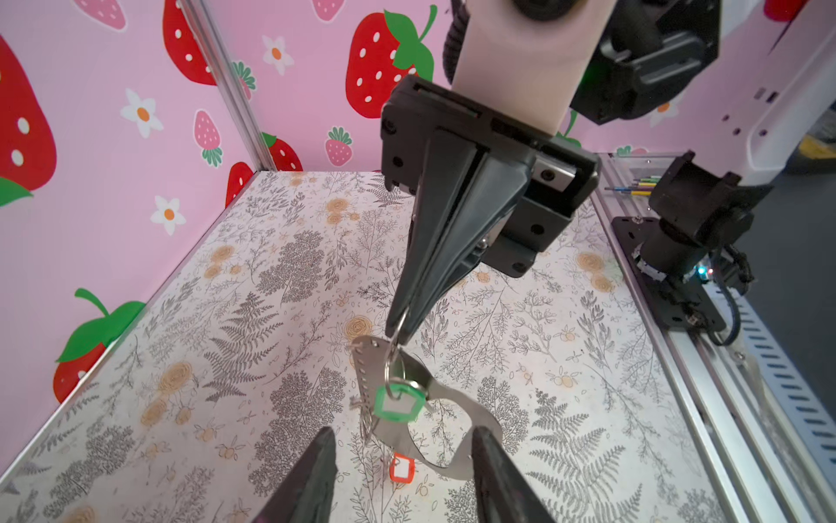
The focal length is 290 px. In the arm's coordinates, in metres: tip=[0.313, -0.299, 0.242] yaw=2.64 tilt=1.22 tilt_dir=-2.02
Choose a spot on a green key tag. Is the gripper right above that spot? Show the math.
Green key tag: pixel (402, 409)
Where the gripper would land: (437, 522)
Gap right in the picture ≈ -0.003 m
Gap up in the picture ≈ 0.018 m
Picture right, in the arm's axes = (cos(yaw), sin(yaw)) = (cos(2.64), sin(2.64)) = (-0.877, 0.481)
Picture up, in the arm's axes = (-sin(yaw), cos(yaw)) = (-0.481, -0.877)
Move = gap right · picture right + gap up · picture up = -0.003 · (-0.877, 0.481) + 0.018 · (-0.481, -0.877) = (-0.006, -0.017) m
Target = tip + move = (0.313, -0.299) + (-0.006, -0.017) = (0.307, -0.316) m
Distance to move = √((-0.006)² + (-0.017)²) = 0.018 m
Lined up (within 0.02 m)? 0.018 < 0.02, so yes
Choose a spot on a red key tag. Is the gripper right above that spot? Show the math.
Red key tag: pixel (402, 469)
Where the gripper would land: (437, 522)
Gap right in the picture ≈ -0.031 m
Gap up in the picture ≈ 0.039 m
Picture right, in the arm's axes = (cos(yaw), sin(yaw)) = (cos(2.64), sin(2.64)) = (-0.877, 0.481)
Picture up, in the arm's axes = (-sin(yaw), cos(yaw)) = (-0.481, -0.877)
Move = gap right · picture right + gap up · picture up = -0.031 · (-0.877, 0.481) + 0.039 · (-0.481, -0.877) = (0.008, -0.049) m
Target = tip + move = (0.313, -0.299) + (0.008, -0.049) = (0.321, -0.348) m
Distance to move = √(0.008² + (-0.049)²) = 0.050 m
Lined up (within 0.02 m)? 0.050 ≥ 0.02, so no
